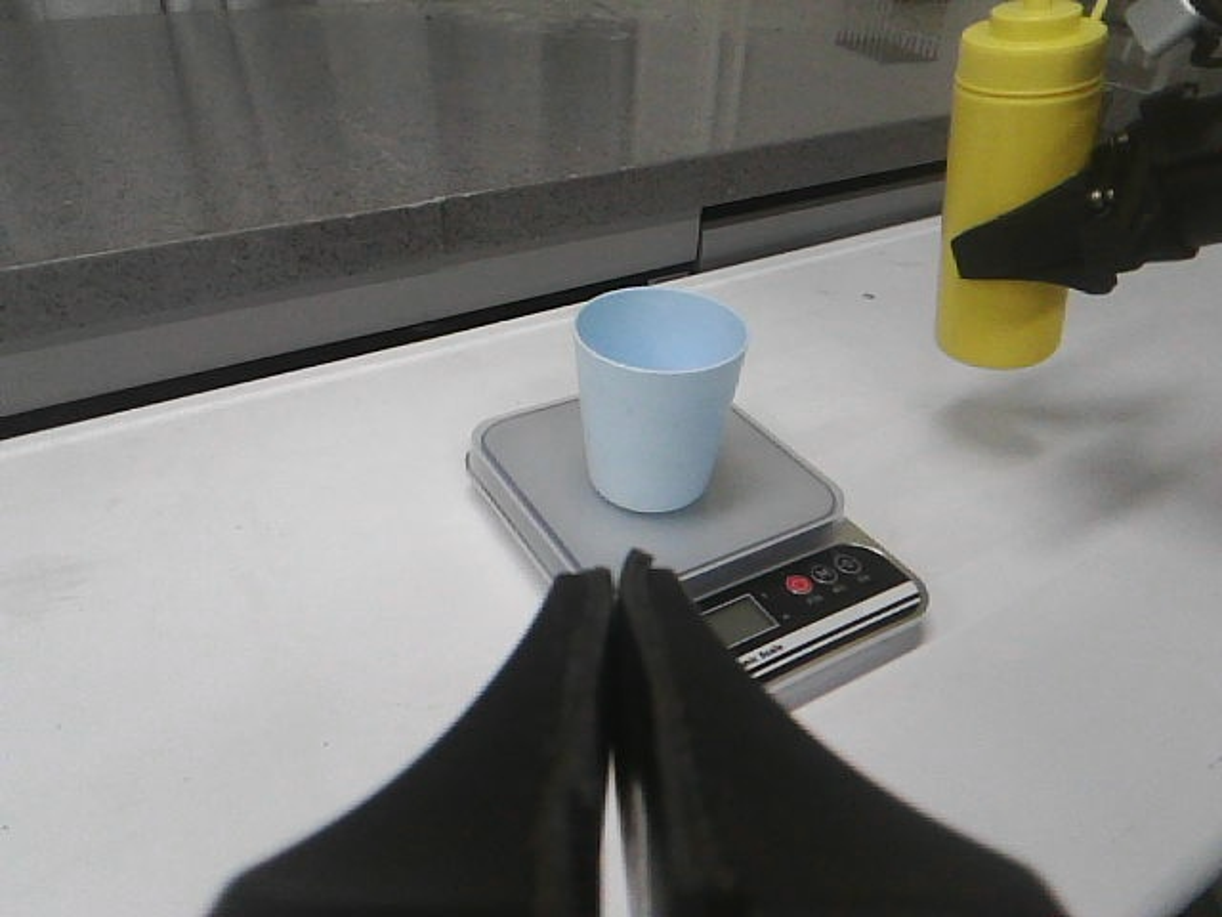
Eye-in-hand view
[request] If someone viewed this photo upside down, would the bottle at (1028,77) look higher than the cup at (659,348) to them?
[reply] no
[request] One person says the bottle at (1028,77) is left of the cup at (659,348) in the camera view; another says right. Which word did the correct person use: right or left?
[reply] right
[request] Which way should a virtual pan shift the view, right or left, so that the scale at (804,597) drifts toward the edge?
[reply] left
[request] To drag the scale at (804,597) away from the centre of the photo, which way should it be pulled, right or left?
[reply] right
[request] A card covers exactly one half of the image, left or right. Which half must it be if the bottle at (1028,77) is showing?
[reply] left
